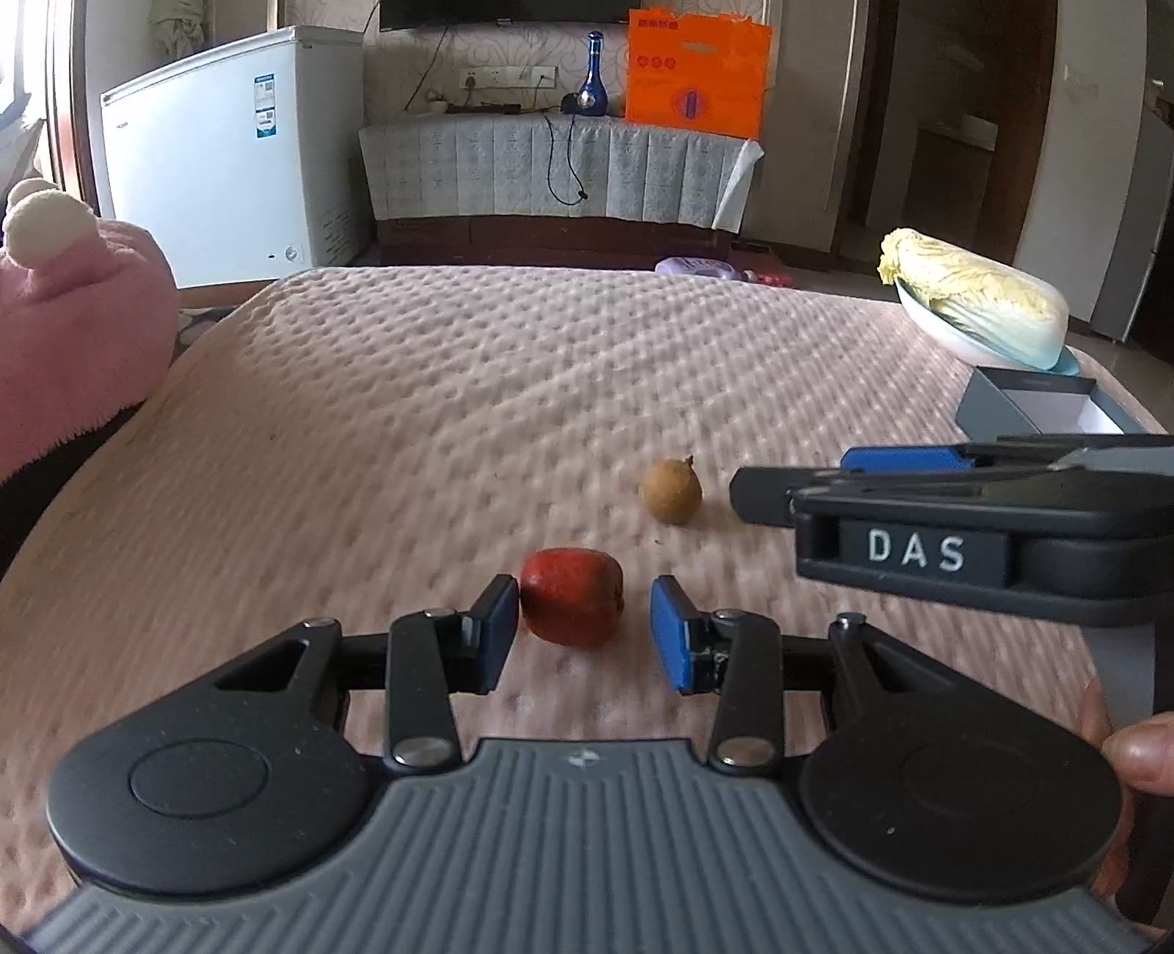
The physical width of the brown fruit comes out to 1.0 inches.
Between the pink quilt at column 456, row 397 and the brown fruit, the nearer to the camera turns out to be the brown fruit.
The straight-line distance between the grey box at column 1043, row 402 and the pink quilt is 16.1 inches.
The straight-line distance between the date at column 573, row 606 and the brown fruit at column 672, row 490 is 3.0 inches.
Looking at the date and the grey box, the one further back is the grey box.
